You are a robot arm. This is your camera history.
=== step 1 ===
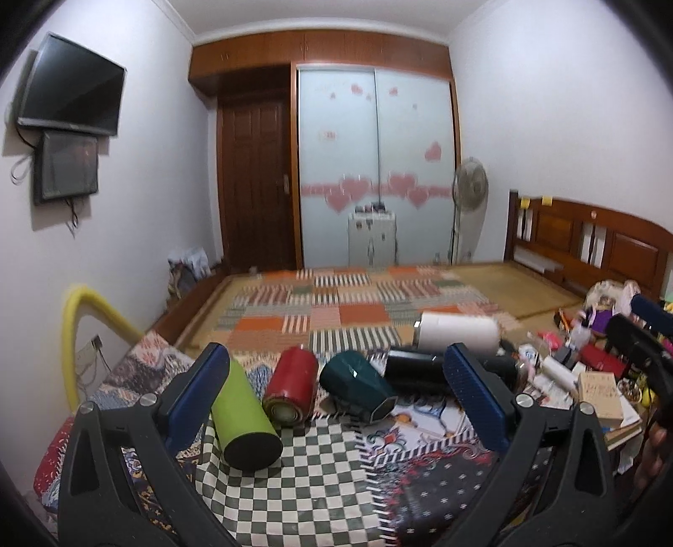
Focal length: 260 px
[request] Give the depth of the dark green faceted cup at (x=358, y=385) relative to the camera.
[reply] I'd estimate 11.1 inches.
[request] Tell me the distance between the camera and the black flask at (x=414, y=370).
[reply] I'd say 12.2 inches.
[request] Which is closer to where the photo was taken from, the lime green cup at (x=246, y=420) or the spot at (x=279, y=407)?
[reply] The lime green cup at (x=246, y=420), I think.
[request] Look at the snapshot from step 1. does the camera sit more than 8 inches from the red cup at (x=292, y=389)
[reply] Yes.
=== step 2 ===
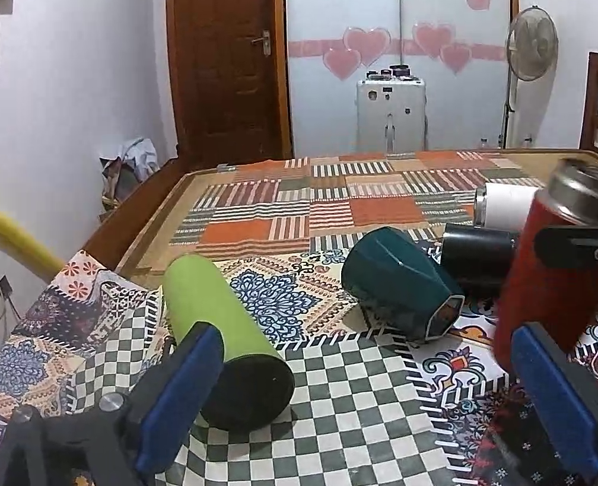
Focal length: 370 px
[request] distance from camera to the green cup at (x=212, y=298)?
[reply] Somewhere near 10.5 inches.
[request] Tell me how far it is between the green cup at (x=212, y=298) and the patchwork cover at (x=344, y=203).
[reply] Approximately 30.7 inches.
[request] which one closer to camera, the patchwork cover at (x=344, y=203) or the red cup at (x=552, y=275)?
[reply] The closer one is the red cup.
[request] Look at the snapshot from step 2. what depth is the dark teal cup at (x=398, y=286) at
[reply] Maybe 10.4 inches.
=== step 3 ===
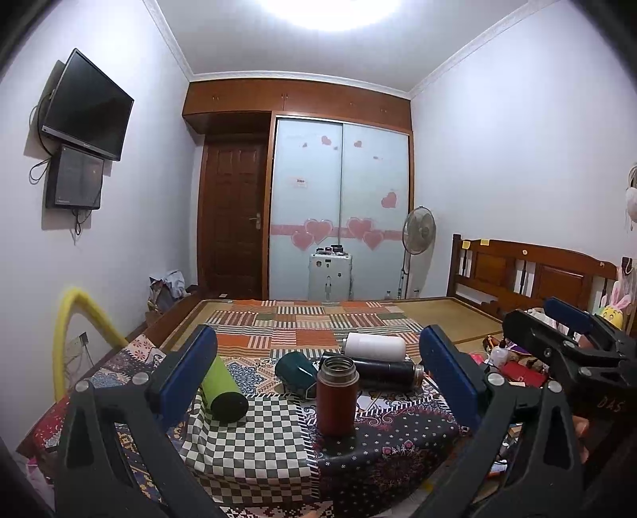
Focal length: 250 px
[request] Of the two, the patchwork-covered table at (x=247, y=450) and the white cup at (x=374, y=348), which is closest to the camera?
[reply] The patchwork-covered table.
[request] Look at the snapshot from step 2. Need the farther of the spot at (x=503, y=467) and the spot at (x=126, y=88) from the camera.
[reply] The spot at (x=126, y=88) lies farther out.
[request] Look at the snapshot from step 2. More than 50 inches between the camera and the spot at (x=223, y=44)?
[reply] Yes.
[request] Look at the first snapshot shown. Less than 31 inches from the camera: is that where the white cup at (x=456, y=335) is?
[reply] Yes.
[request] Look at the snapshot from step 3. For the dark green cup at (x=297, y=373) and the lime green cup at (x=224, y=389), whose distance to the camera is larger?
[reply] The dark green cup lies farther out.
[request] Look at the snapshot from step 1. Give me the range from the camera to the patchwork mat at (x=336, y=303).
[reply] Somewhere near 42.3 inches.
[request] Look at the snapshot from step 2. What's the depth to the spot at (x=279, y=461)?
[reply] Approximately 7.8 inches.
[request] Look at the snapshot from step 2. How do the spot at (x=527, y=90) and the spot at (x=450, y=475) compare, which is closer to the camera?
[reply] the spot at (x=450, y=475)
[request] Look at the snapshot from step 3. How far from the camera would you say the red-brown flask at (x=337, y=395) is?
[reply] 11.5 inches or so.
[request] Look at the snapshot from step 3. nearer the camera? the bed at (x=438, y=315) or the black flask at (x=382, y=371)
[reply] The black flask is closer.
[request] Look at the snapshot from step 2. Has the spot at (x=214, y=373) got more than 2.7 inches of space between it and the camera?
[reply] Yes.
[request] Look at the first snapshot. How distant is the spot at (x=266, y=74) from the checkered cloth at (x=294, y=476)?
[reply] Around 108.3 inches, point to point.
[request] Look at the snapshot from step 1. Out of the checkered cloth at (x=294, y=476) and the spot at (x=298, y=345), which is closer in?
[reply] Closer: the checkered cloth at (x=294, y=476)
